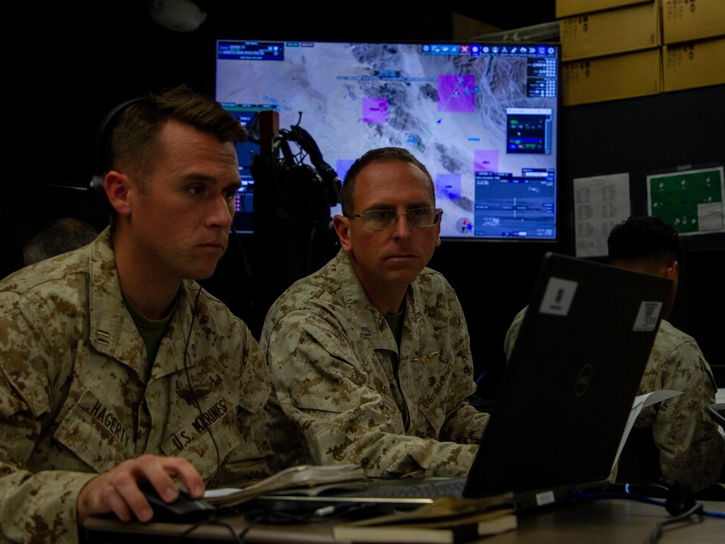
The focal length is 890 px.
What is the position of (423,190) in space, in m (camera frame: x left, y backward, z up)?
(-0.14, -2.05, 0.19)

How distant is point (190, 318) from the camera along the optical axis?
1.59m

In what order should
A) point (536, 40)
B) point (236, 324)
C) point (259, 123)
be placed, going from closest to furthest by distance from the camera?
point (236, 324) → point (259, 123) → point (536, 40)

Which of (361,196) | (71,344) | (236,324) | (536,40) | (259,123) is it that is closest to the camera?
(71,344)

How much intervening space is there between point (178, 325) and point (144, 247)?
15 cm

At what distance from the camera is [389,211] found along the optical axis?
79.4 inches

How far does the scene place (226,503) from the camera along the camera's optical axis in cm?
100

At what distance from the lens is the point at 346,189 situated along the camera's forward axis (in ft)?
7.02

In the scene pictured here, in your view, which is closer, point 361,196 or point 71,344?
point 71,344

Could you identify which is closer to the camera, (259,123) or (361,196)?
(361,196)

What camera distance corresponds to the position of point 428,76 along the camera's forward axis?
352 centimetres

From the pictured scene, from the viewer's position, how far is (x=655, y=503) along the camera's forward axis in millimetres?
1262

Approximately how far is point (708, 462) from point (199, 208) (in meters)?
1.66

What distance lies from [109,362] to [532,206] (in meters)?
2.36

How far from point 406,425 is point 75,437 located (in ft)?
2.60

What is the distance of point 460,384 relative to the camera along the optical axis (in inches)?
85.0

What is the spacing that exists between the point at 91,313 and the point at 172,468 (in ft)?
1.56

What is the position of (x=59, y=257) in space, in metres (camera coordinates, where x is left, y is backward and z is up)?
(0.51, -1.50, 0.02)

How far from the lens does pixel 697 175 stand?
342 centimetres

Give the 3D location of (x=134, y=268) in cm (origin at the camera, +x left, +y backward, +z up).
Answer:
(39, -152, 1)

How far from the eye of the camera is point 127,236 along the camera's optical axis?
5.06ft

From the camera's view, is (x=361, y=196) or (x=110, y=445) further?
(x=361, y=196)

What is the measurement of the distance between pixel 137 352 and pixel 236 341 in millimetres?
245
